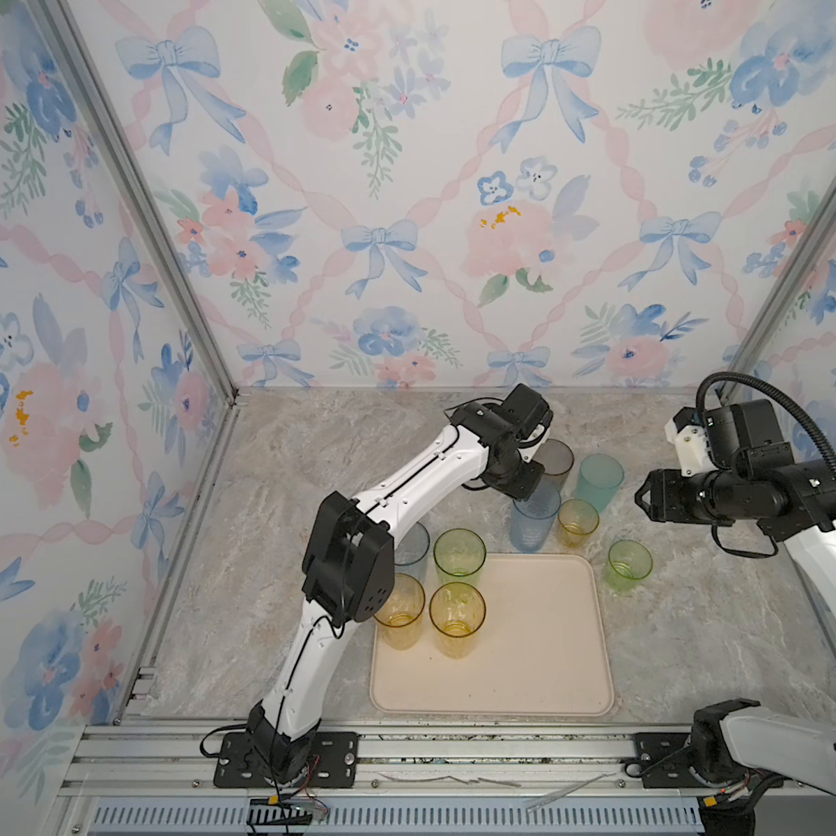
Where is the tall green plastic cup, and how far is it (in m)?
(464, 550), 0.808 m
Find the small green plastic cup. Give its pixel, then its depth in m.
(628, 562), 0.951 m
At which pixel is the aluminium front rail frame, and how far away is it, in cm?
(446, 778), 74.4 cm
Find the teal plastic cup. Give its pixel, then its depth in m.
(600, 474), 0.970 m
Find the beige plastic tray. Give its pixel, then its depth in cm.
(544, 647), 86.8 cm
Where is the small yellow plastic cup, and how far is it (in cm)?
(577, 518), 100.2 cm
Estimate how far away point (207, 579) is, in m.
0.940
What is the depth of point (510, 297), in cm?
110.0
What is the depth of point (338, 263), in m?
1.030
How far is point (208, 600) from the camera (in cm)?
91.6
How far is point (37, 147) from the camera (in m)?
0.698
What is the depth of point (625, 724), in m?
0.804
